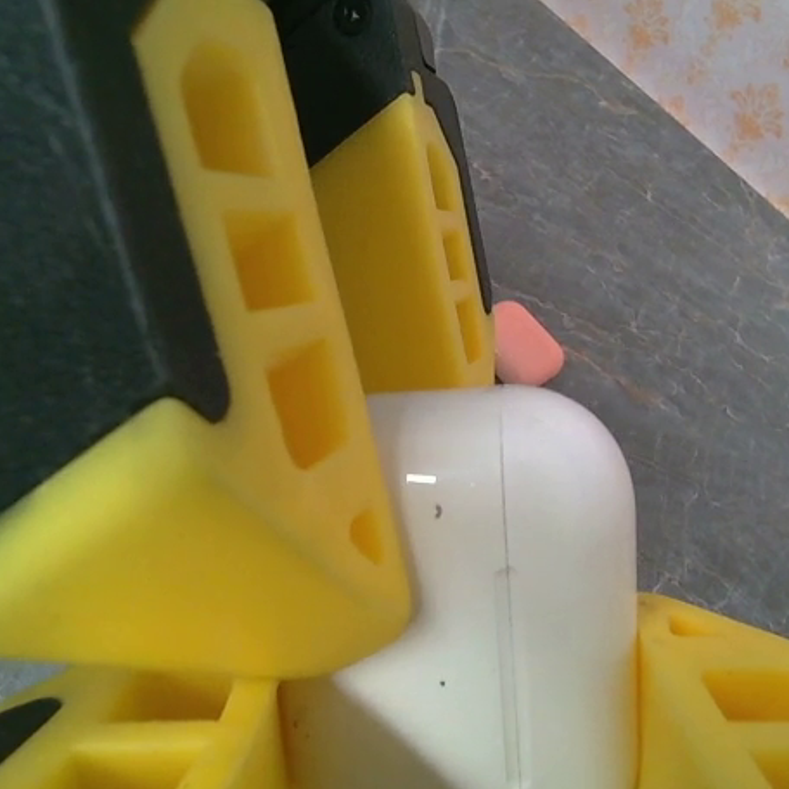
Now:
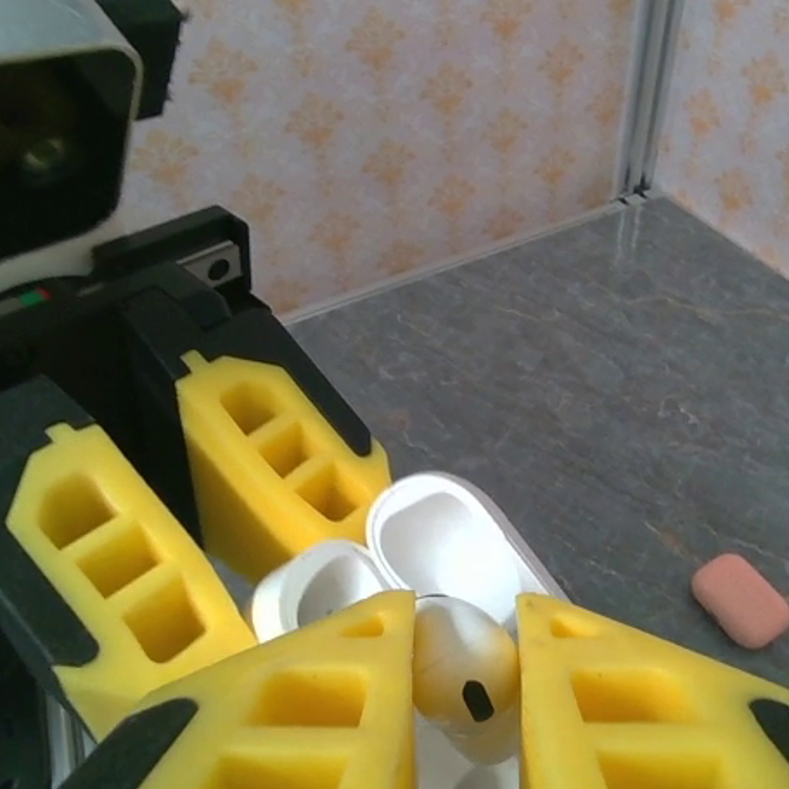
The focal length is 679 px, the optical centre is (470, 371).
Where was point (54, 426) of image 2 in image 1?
moved
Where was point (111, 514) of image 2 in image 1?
moved
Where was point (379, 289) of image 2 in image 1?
hidden
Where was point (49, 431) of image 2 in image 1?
moved
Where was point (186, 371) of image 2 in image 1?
moved
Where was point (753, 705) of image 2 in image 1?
on the gripper
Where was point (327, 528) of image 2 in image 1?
moved
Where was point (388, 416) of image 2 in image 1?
hidden
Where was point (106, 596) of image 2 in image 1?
moved
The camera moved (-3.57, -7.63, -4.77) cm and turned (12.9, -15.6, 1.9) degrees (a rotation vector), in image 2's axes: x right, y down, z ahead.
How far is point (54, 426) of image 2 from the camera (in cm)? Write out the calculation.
In image 1: it moved, so can't triangulate
Depth ≈ 11.4 cm
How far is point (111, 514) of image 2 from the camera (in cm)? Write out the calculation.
In image 1: it moved, so can't triangulate
Depth ≈ 11.4 cm
